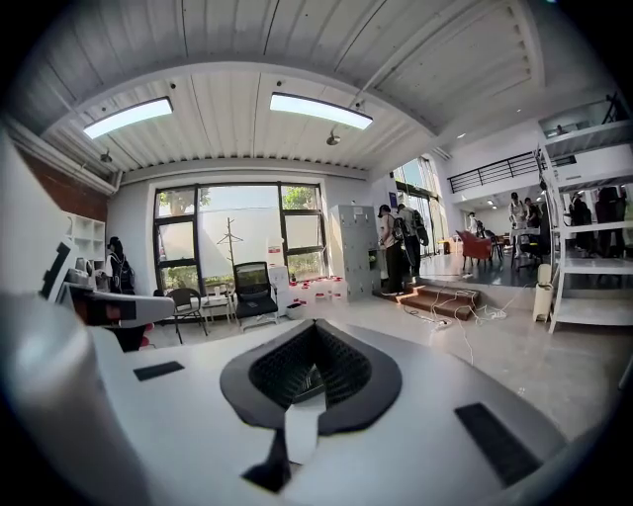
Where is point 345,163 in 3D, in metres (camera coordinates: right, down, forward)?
(0.622, -1.955, 3.009)

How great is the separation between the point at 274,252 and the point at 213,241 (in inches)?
50.57

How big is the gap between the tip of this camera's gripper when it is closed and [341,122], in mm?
2035

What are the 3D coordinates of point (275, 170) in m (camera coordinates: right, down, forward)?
(-0.819, -1.574, 2.635)

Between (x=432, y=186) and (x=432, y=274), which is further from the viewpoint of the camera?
(x=432, y=186)

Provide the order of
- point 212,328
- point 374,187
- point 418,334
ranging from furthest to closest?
point 374,187 → point 212,328 → point 418,334

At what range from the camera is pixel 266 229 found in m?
2.841

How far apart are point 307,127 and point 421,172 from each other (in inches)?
195.37

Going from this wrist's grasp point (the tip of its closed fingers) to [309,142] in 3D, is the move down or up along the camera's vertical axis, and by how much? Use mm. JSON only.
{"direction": "up", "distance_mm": 1902}

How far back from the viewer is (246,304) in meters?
1.713

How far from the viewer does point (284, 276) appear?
2.302 m

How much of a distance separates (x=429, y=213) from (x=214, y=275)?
6526 mm

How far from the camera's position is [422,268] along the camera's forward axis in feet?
10.369

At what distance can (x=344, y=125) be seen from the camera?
5.944 ft

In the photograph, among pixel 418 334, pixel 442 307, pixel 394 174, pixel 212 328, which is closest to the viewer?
pixel 418 334

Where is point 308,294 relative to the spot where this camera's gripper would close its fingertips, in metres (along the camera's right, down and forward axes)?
(-0.146, 0.632, 2.231)

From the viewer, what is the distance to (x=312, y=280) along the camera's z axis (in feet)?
9.500

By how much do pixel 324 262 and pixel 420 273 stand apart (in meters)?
2.089

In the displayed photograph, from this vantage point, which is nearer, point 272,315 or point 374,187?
point 272,315

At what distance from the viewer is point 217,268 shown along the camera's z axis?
246.4 cm

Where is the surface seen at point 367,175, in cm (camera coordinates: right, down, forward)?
(124.1, -189.8, 338.7)

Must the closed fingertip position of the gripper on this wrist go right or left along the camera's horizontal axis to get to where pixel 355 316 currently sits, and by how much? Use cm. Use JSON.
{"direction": "right", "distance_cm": 56.1}

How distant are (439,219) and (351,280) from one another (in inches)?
195.89

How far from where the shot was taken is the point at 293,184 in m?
3.087

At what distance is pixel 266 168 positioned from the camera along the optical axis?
8.250 feet

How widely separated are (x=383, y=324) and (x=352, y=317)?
1.512 ft

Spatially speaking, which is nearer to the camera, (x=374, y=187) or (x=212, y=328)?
(x=212, y=328)
